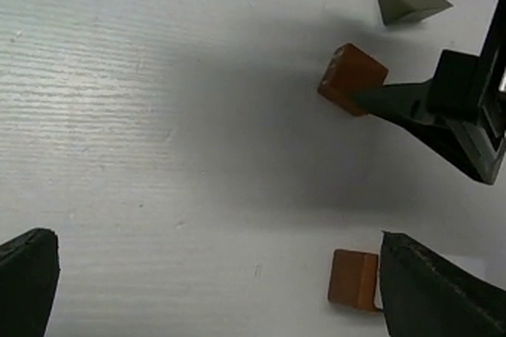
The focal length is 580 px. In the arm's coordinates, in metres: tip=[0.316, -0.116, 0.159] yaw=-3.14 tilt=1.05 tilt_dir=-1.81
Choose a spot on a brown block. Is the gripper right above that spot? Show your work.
Brown block: at (352, 73)
Going straight down, the gripper lands at: (113, 244)
Gap right in the picture ~ 0.124 m
Gap up in the picture ~ 0.093 m
Picture right, in the arm's axes = (cos(yaw), sin(yaw)) = (cos(-3.14), sin(-3.14)) = (-1.000, -0.002)
Picture up, in the arm's axes = (-sin(yaw), cos(yaw)) = (0.002, -1.000)
Move = gap right * picture right + gap up * picture up = 0.124 * (-1.000, -0.002) + 0.093 * (0.002, -1.000) = (-0.124, -0.093) m
Goal = tip + move = (0.316, -0.116) + (-0.124, -0.093) = (0.192, -0.209) m
Distance to move = sqrt((-0.124)**2 + (-0.093)**2) = 0.155 m
Lined up (within 0.02 m)? 0.155 >= 0.02, so no
